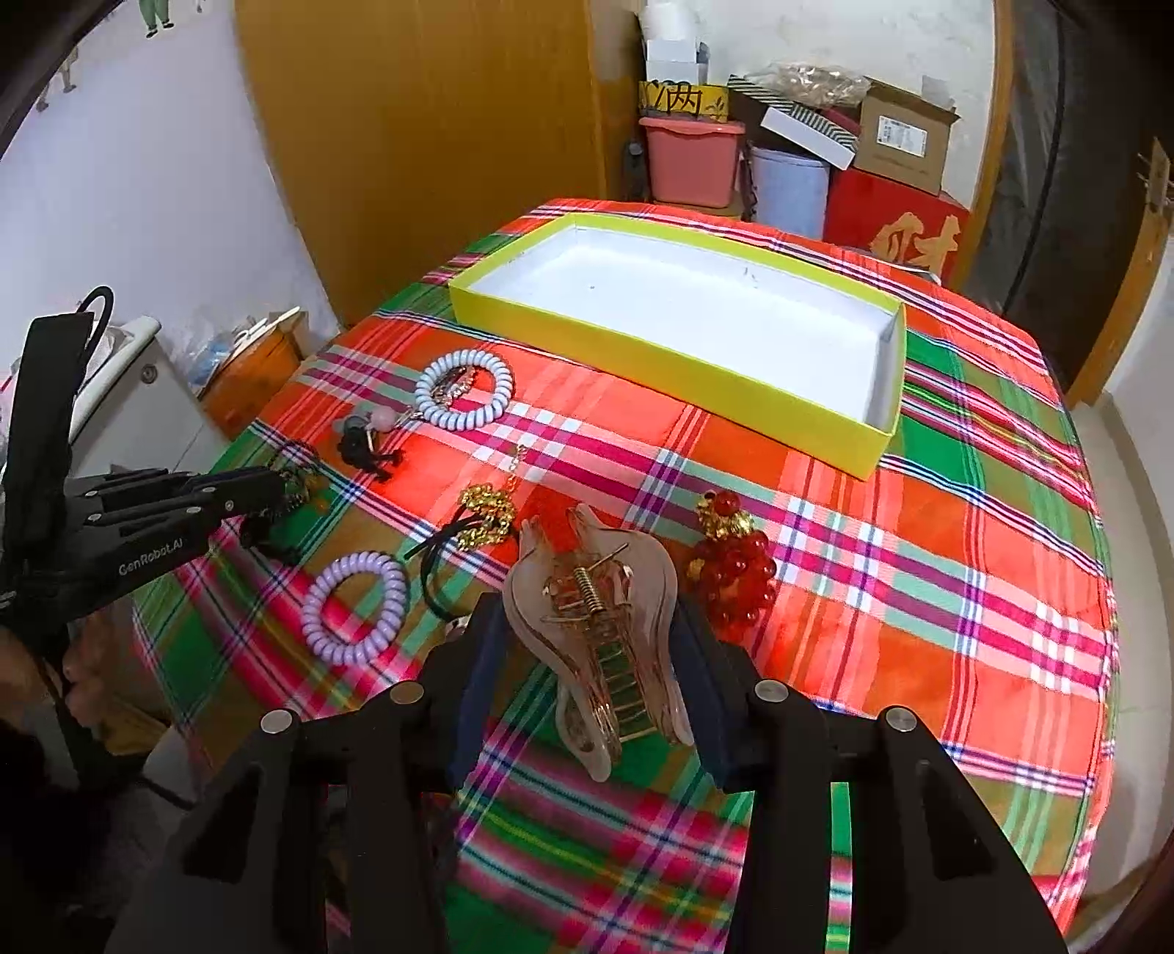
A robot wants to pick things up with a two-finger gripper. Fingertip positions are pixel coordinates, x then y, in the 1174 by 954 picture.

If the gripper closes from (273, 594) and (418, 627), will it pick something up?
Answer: No

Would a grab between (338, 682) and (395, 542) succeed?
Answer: Yes

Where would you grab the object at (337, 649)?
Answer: [[331, 704], [375, 522]]

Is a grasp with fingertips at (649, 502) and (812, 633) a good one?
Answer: Yes

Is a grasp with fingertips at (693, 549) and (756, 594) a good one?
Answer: No

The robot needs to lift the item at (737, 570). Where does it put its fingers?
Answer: [[656, 494], [809, 642]]

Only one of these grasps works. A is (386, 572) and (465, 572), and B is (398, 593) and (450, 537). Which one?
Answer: A

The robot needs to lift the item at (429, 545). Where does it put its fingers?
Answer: [[391, 565], [460, 565]]

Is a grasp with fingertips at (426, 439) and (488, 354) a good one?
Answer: Yes

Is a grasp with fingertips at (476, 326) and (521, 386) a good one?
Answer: No

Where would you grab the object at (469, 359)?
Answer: [[410, 427], [519, 359]]

